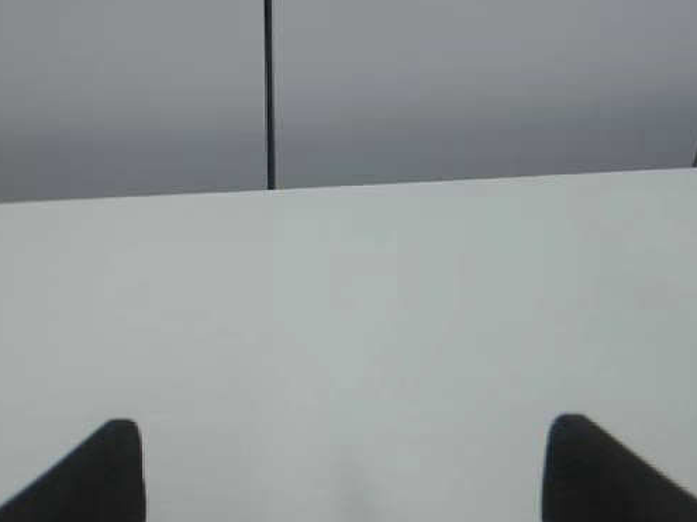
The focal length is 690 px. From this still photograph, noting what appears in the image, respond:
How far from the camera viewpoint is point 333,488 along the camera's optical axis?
0.863 ft

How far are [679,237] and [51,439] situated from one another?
36.1 centimetres

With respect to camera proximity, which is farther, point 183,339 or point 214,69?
point 214,69

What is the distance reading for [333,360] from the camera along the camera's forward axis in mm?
322

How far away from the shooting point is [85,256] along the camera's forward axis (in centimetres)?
38.3

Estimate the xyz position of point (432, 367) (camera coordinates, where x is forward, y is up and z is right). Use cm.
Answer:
(32.0, -4.9, 3.9)

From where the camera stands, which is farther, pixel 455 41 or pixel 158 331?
pixel 455 41

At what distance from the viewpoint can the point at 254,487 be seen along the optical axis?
0.857 ft

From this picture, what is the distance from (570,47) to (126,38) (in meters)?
0.328

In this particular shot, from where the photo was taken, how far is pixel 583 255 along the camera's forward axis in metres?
0.404

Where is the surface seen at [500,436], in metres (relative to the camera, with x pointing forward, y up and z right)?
(0.288, -0.073, 0.063)

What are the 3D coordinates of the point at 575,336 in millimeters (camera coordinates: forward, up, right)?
(343, -37, 111)

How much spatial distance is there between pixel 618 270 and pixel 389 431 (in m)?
0.182

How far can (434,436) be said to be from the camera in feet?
0.939

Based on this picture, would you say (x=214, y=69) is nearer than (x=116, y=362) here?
No

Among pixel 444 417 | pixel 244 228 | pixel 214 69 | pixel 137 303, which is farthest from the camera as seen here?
pixel 214 69

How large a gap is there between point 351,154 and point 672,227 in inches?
9.56

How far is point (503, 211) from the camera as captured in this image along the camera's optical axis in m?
0.442

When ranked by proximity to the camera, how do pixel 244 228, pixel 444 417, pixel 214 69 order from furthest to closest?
pixel 214 69 → pixel 244 228 → pixel 444 417

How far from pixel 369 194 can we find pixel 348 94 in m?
0.116

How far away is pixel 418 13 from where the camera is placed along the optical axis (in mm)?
505

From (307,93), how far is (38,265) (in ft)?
0.799

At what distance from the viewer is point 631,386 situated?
0.316 metres
